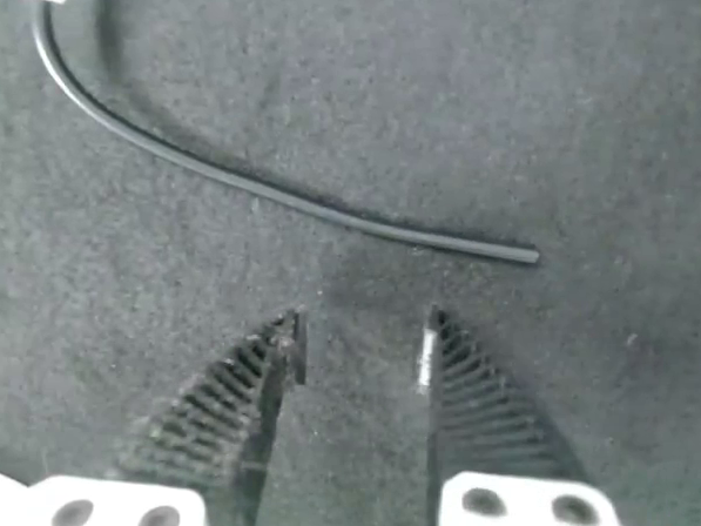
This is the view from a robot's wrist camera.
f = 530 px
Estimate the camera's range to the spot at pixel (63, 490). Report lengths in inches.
2.9 in
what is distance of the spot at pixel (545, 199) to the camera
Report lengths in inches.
4.9 in
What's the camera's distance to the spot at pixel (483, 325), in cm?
13.4 cm
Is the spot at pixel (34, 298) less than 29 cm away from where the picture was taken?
Yes
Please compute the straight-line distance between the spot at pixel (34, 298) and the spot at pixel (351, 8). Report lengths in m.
0.108 m
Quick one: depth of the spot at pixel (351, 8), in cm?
11.6 cm
